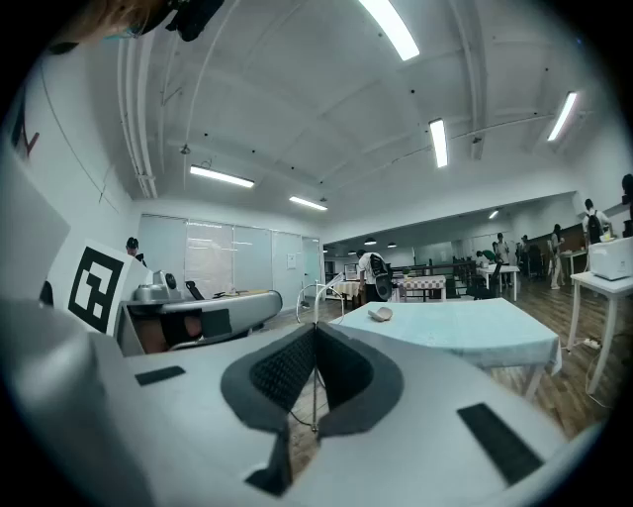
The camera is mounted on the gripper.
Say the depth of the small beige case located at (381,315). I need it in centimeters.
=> 91.1 centimeters
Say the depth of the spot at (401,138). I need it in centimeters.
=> 238.6 centimeters
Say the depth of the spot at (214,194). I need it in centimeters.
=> 311.2 centimeters
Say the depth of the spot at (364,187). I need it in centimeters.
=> 436.9 centimeters
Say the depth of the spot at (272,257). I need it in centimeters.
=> 403.2 centimeters
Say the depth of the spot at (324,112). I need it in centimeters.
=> 195.5 centimeters
